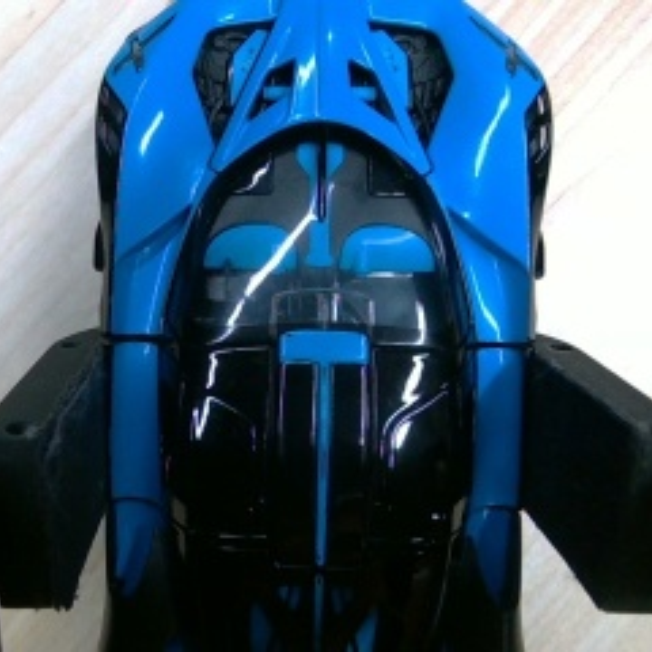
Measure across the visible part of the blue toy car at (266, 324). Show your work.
Actual size ≈ 5.6 cm
Endpoints: (104, 324), (531, 324)
Size in the image = 531 − 104 = 427 px
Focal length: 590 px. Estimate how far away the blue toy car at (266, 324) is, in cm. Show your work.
Depth = focal length × actual size ÷ size in the image = 590 × 5.6 ÷ 427 = 7.7 cm
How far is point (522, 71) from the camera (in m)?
0.076
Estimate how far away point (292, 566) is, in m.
0.071
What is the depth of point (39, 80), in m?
0.123
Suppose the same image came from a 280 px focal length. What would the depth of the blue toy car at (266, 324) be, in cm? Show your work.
Depth = focal length × actual size ÷ size in the image = 280 × 5.6 ÷ 427 = 3.7 cm
